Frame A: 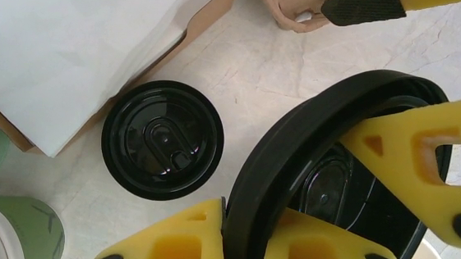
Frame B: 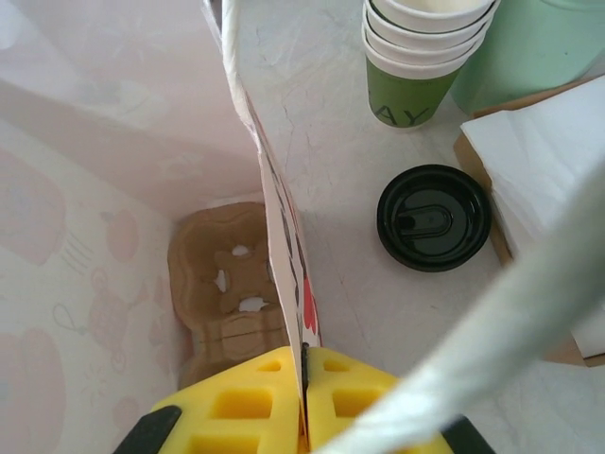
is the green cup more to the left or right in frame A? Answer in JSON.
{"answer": "left"}
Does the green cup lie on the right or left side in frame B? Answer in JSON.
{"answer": "right"}
